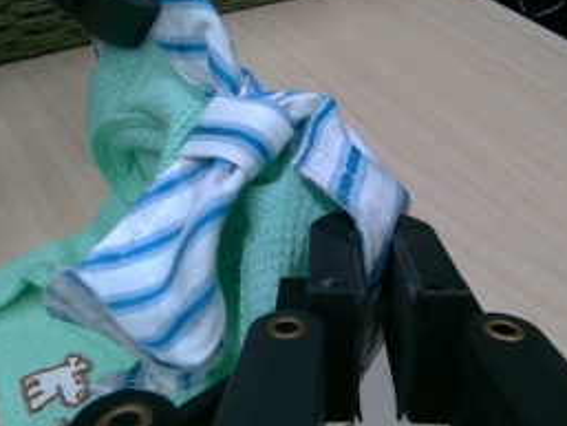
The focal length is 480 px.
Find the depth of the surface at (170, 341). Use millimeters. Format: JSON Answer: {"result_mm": 87}
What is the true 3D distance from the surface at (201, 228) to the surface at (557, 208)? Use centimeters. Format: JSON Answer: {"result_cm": 24.1}
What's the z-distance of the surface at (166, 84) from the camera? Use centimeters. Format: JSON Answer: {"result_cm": 12.7}
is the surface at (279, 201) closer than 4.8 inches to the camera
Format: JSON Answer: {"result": true}
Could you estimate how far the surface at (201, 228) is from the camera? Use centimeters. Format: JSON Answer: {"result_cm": 9.0}
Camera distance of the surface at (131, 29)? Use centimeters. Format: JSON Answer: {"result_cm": 12.7}
